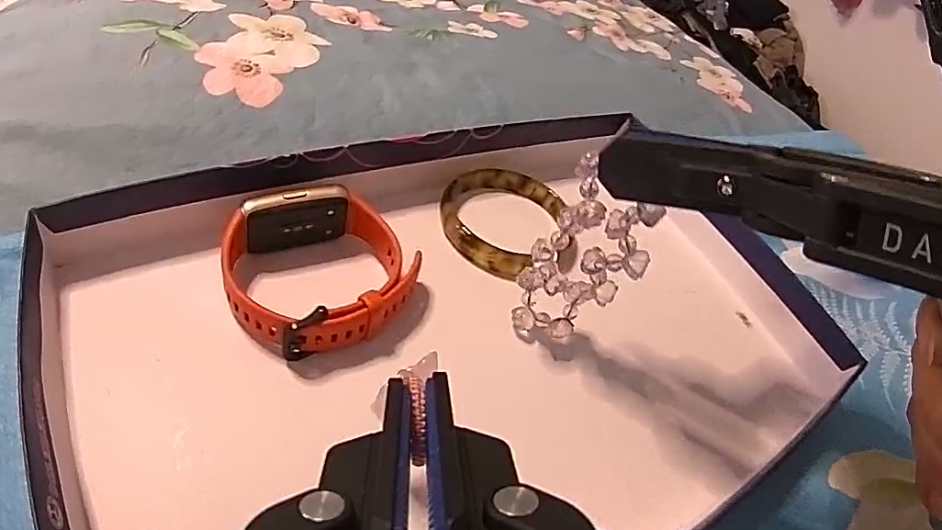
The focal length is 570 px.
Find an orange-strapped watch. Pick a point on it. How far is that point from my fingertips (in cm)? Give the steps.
Where the fingertips would meet: pixel (411, 395), depth ≈ 13.1 cm
Orange-strapped watch: pixel (280, 221), depth ≈ 20.7 cm
Forward = object depth - fingertip depth = 20.7 - 13.1 = 7.6 cm
Right of the fingertips ≈ -4.9 cm
Down from the fingertips ≈ -4.4 cm
Total distance = sqrt(forward^2 + right^2 + down^2) = sqrt(7.6^2 + (-4.9)^2 + (-4.4)^2) = 10.1 cm
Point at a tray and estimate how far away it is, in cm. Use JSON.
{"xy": [168, 424], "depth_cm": 16.0}
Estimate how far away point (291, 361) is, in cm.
18.5
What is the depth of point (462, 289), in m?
0.221
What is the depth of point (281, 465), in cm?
15.9
